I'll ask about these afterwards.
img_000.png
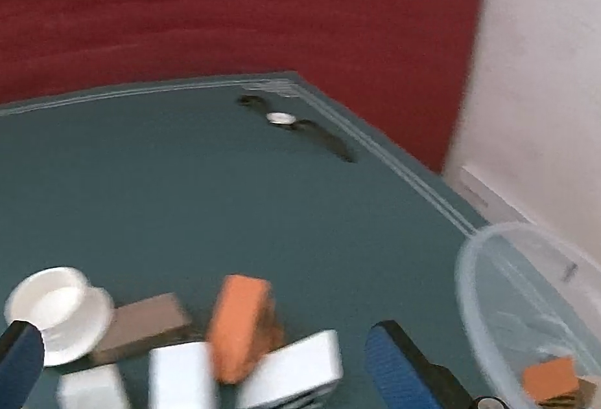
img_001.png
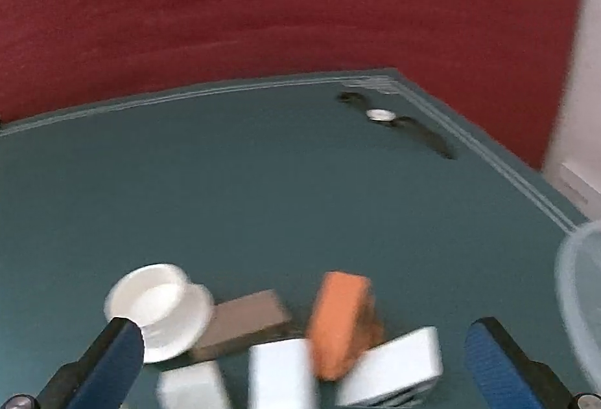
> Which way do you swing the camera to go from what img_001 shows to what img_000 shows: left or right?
right
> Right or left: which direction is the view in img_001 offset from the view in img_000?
left
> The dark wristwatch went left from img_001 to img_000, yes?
yes
